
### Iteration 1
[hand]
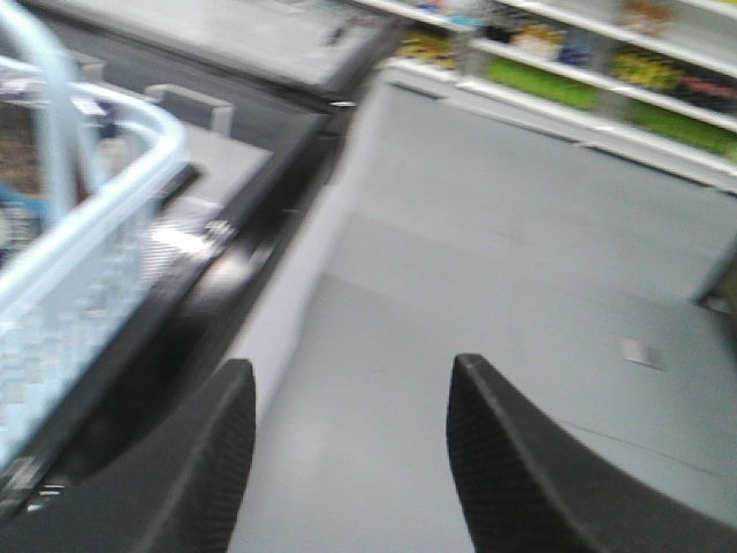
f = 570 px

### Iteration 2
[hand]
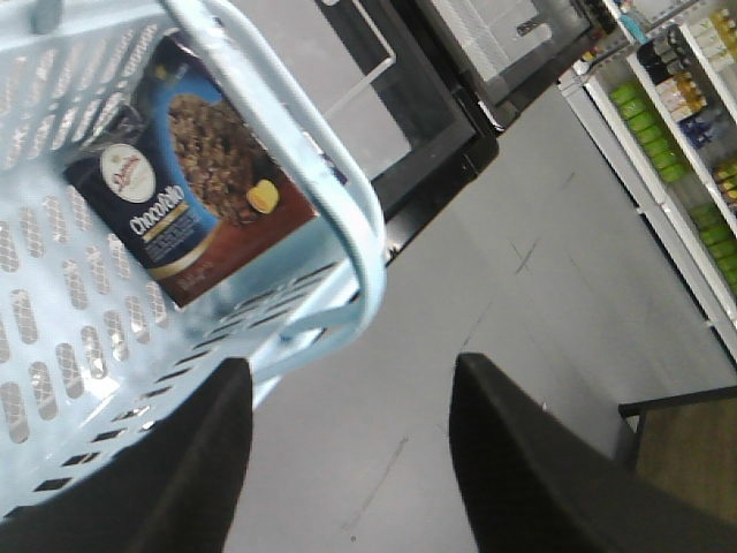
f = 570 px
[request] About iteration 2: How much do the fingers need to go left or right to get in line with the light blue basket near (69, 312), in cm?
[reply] left: 18.2 centimetres
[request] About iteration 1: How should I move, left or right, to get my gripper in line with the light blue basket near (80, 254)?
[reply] left
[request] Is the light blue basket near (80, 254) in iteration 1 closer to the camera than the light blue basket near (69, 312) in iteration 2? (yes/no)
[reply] yes
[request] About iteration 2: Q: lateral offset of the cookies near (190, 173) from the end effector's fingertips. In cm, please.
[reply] left: 10.2 centimetres
